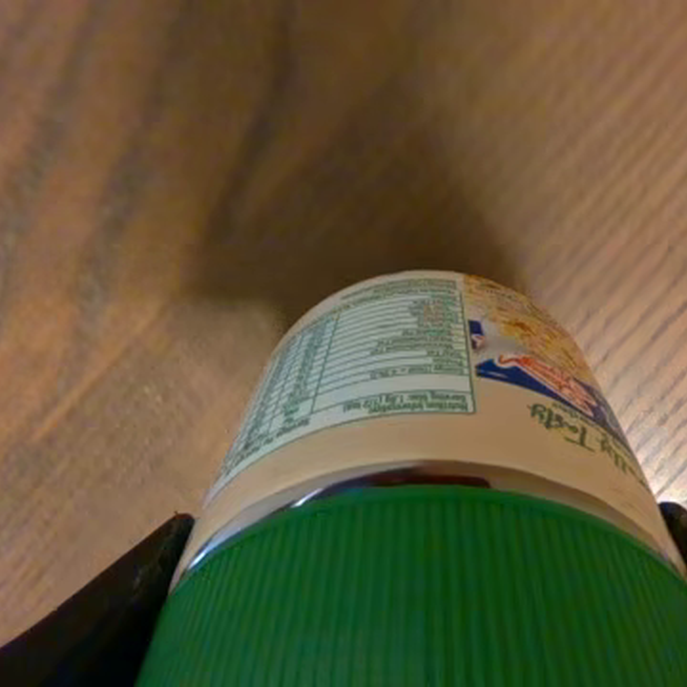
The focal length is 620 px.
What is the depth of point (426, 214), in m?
0.139
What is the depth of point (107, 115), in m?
0.137
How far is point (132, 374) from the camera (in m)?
0.148
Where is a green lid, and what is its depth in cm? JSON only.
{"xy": [405, 584], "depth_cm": 5.5}
